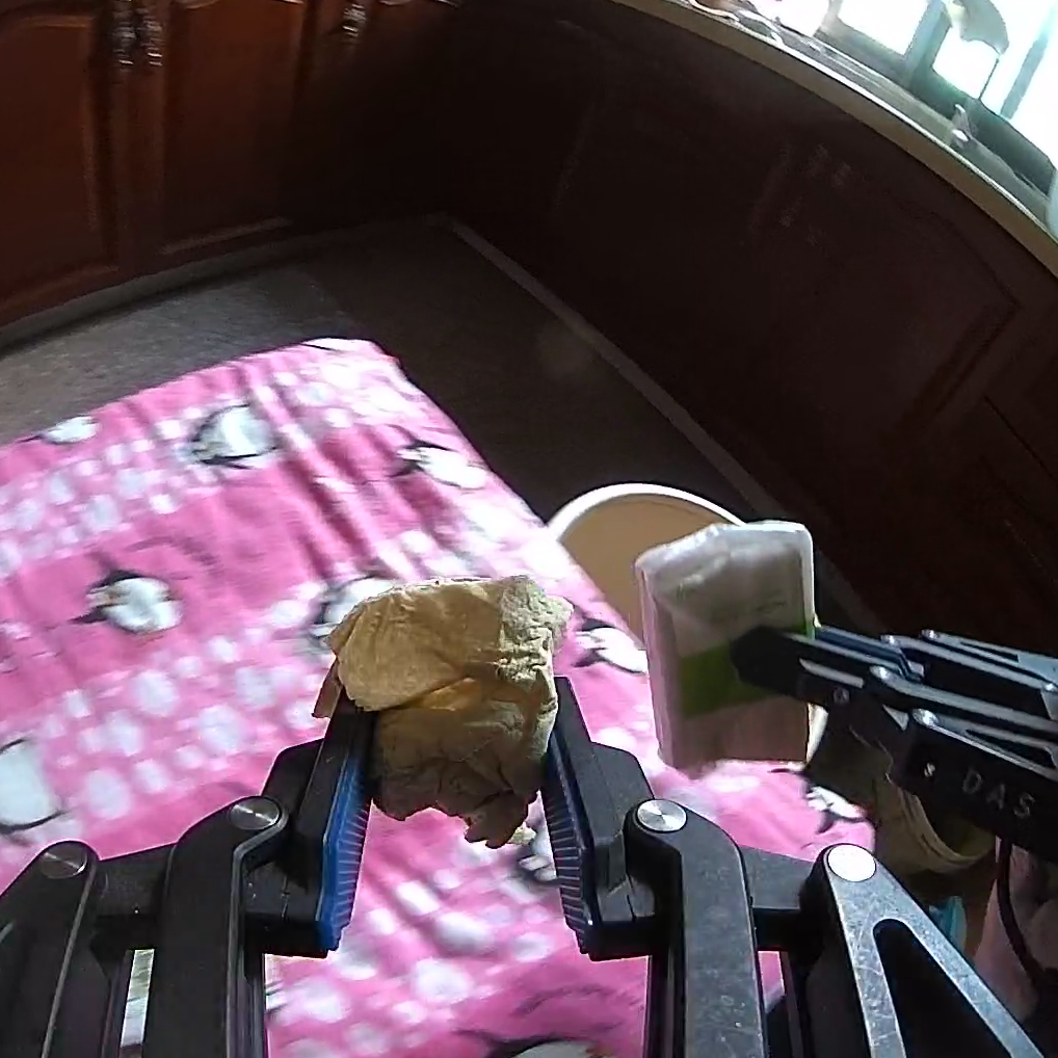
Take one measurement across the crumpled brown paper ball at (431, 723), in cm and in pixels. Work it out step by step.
Physical size ≈ 4.2 cm
Opposite edges: (411, 815), (464, 580)
Size in pixels = √((464 − 411)² + (815 − 580)²) = 241 px
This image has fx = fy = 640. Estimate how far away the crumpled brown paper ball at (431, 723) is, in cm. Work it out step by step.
Distance = focal length × physical size / size in pixels = 640 × 4.2 / 241 = 11.2 cm
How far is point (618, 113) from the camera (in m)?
1.02
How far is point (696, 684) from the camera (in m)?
0.19
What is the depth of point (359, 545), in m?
0.33
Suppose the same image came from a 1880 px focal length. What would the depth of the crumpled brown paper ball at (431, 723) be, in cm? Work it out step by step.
Distance = focal length × physical size / size in pixels = 1880 × 4.2 / 241 = 32.8 cm
